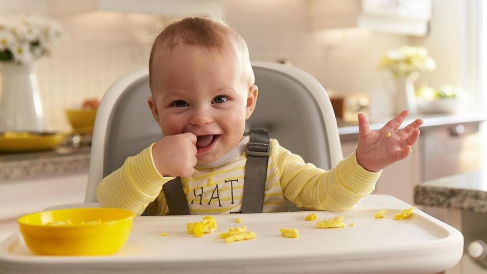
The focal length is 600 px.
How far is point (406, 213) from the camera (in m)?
0.862
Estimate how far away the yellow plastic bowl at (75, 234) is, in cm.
64.5
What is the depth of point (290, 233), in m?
0.757
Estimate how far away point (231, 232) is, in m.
0.764
